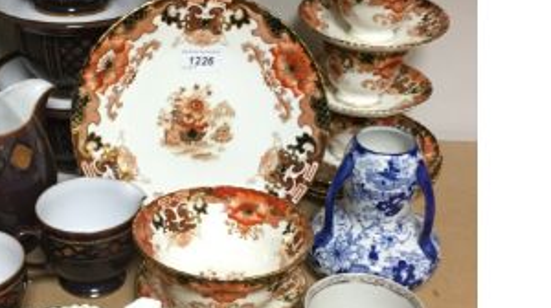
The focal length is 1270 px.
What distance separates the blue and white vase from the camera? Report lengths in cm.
104.2 cm

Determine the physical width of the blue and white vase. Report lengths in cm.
9.2 cm

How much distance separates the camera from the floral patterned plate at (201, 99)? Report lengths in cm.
113.0 cm

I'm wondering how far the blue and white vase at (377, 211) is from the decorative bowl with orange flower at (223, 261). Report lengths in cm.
13.3 cm

